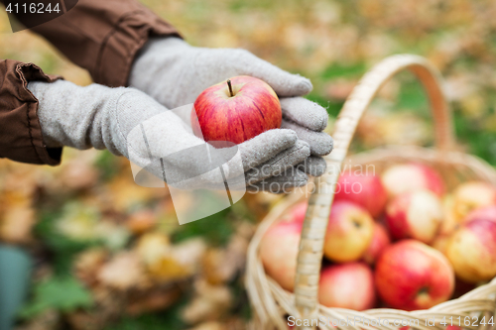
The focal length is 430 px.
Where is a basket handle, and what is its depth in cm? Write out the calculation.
Location: (338, 156)
Edge pixels: (297, 308), (418, 56)
Size in pixels = √((418 - 297)² + (308 - 56)²) = 280 px
Real size ≈ 24.9 cm
Distance = focal length × real size / size in pixels = 430 × 24.9 / 280 = 38.2 cm
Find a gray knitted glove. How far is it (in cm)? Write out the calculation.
Location: (161, 138)
Edge pixels: (30, 90), (306, 175)
Size in pixels = √((306 - 30)² + (175 - 90)²) = 289 px
Real size ≈ 22.7 cm
Distance = focal length × real size / size in pixels = 430 × 22.7 / 289 = 33.8 cm
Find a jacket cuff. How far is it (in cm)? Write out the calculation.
Location: (128, 46)
Edge pixels: (96, 81), (155, 15)
Size in pixels = √((155 - 96)² + (81 - 15)²) = 89 px
Real size ≈ 9.5 cm
Distance = focal length × real size / size in pixels = 430 × 9.5 / 89 = 45.9 cm
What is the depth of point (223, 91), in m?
0.368
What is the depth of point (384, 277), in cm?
43.7
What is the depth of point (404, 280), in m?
0.422
